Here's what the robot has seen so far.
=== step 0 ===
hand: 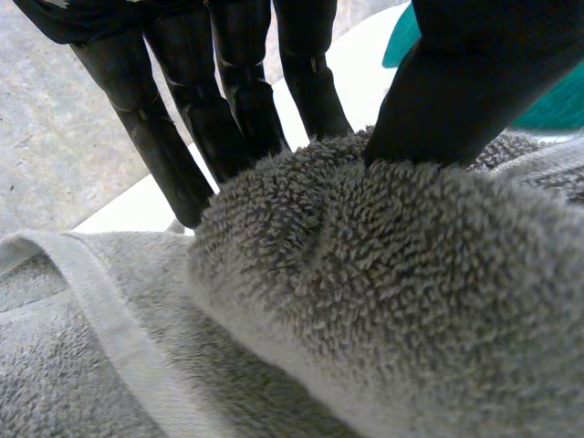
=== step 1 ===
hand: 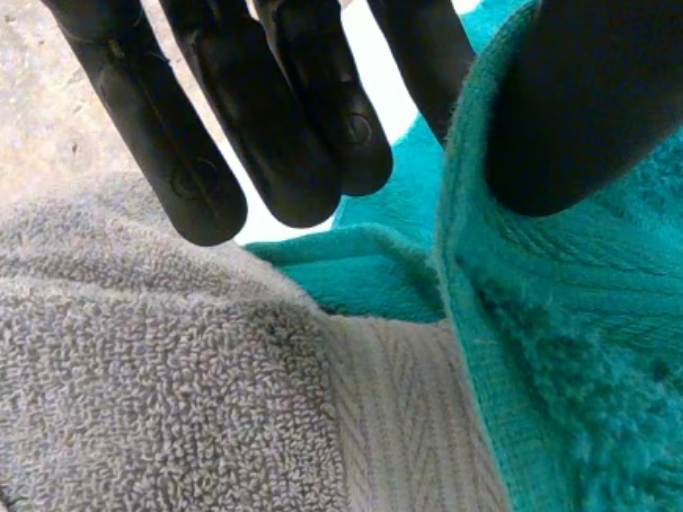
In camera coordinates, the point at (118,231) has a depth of 21.7 centimeters.
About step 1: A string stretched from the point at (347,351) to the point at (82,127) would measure 52.3 centimeters.
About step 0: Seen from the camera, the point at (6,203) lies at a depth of 51.8 centimeters.
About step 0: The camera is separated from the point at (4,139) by 50.4 centimeters.
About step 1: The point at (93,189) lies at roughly 24.8 centimeters from the camera.
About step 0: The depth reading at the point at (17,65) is 50.0 centimeters.
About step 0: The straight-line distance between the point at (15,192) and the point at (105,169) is 12.7 centimeters.
